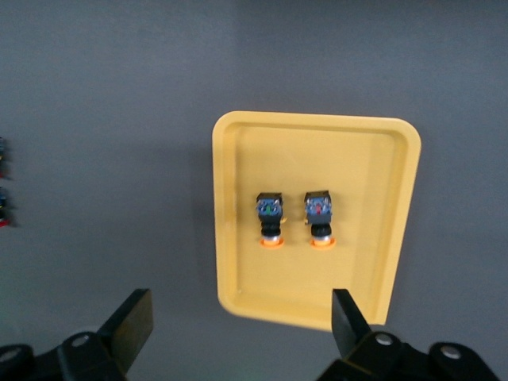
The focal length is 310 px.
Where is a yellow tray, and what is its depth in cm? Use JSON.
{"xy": [360, 158], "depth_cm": 41.7}
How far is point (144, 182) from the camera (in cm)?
50.6
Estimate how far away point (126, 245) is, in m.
0.558
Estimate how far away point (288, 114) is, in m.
0.394
